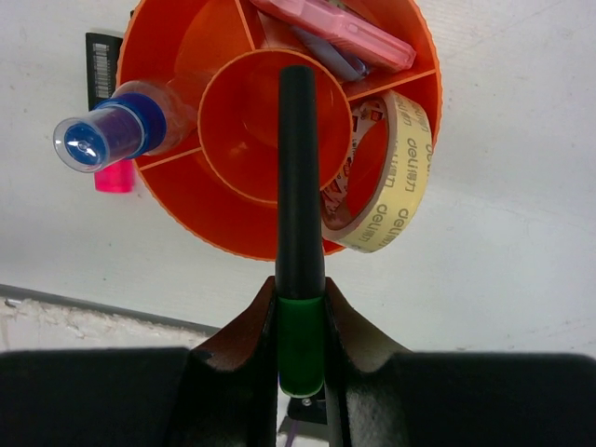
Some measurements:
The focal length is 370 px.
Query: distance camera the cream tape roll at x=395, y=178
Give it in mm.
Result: 143
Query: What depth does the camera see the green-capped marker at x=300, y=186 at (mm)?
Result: 122
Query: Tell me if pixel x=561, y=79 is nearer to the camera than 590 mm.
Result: Yes
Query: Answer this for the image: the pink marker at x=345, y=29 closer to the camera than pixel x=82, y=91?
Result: Yes
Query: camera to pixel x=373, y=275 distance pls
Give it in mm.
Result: 315
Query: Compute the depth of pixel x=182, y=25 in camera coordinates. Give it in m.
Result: 0.171
